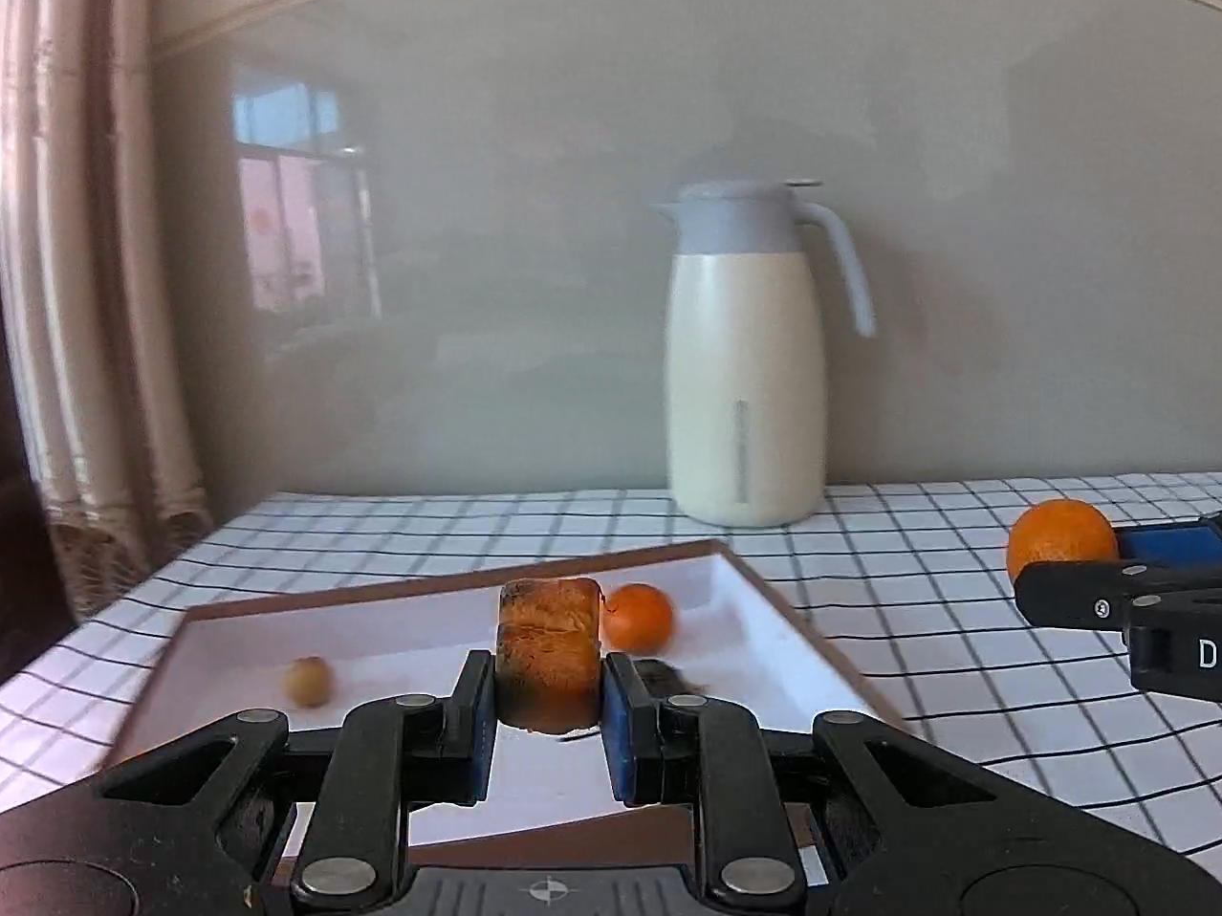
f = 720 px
If the small tan fruit at (309, 682) were knocked straight sideways toward the farther of the photo's left and right edges, which edge would it head for, left or right?
1. right
2. left
-> 1
Were both items moved onto the same ray from the camera without changing their distances, which would be the occluder, the cream thermos jug or the blotchy brown-orange fruit at (548, 639)?
1. the blotchy brown-orange fruit
2. the cream thermos jug
-> 1
With x counting up from the image's left edge, would assigning the cream thermos jug's x to the small tan fruit at (309, 682) by mistake give an x that is too large or too small?
1. too large
2. too small
-> 1
Going left to right through the image, is the cream thermos jug the first of the cream thermos jug and the blotchy brown-orange fruit at (548, 639) you would count?
1. no
2. yes
-> 1
If the picture loses rows of pixels from its bottom, does the cream thermos jug outlast the small tan fruit at (309, 682)?
1. yes
2. no
-> 1
If someone wrongly assumed the cream thermos jug and the blotchy brown-orange fruit at (548, 639) were equally far from the camera, would they overestimate or underestimate how big the cream thermos jug is compared with the blotchy brown-orange fruit at (548, 639)?
1. underestimate
2. overestimate
-> 1
